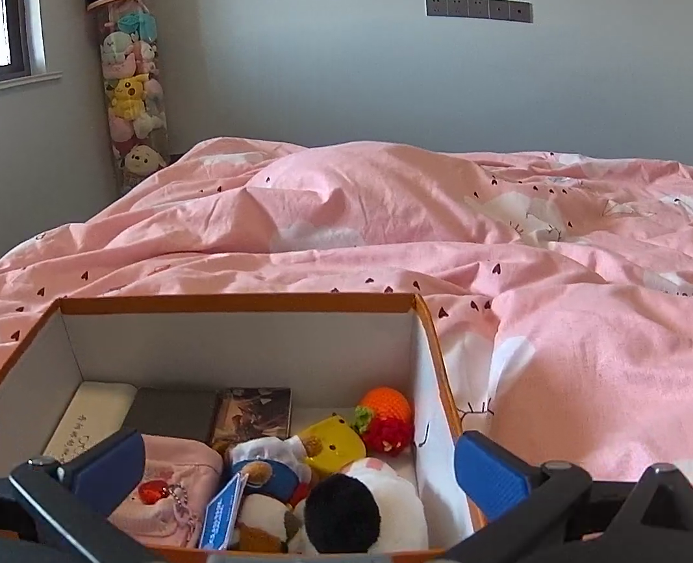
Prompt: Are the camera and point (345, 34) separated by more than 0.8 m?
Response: yes

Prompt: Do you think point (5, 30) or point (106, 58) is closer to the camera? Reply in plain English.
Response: Of point (5, 30) and point (106, 58), nearest the camera position is point (5, 30).

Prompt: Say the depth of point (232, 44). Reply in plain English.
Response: The estimated depth of point (232, 44) from the camera is 1.92 m.

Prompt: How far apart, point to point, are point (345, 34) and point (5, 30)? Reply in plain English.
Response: In the real scene, point (345, 34) and point (5, 30) are separated by 1.40 m, point to point.

